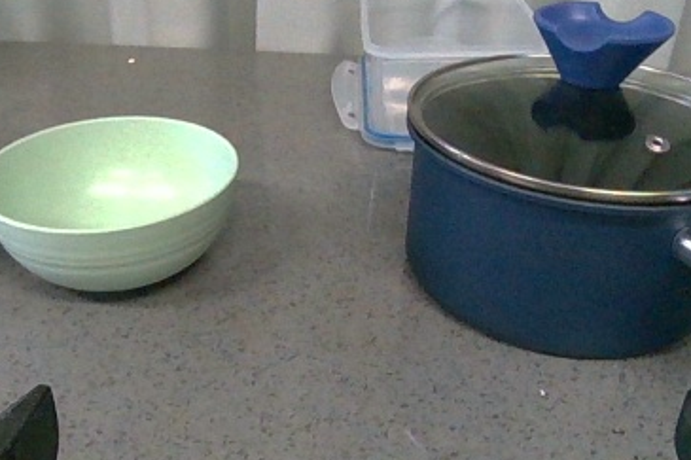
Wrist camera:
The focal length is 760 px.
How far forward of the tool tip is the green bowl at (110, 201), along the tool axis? 318 mm
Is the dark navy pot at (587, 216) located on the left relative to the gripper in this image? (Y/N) N
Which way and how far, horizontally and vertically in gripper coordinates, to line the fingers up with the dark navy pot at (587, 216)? 111 mm to the right, 74 mm down
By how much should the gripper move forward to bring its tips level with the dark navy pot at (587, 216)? 190 mm
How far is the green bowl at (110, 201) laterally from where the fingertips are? 115 mm to the left
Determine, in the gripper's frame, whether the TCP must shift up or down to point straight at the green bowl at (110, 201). down
